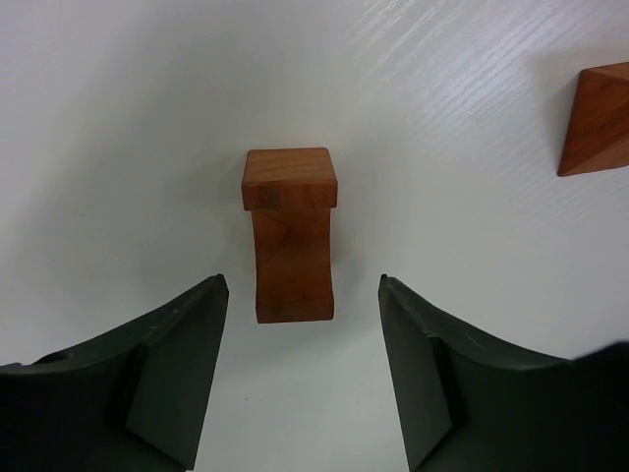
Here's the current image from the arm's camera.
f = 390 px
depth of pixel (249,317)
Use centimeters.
That's 18.4cm.
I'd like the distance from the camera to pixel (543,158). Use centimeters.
15.1cm or so.
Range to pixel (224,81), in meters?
It's 0.127m away.
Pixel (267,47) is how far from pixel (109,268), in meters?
approx 0.111m
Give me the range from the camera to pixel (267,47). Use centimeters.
12.2cm from the camera.
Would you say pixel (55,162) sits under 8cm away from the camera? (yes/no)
no
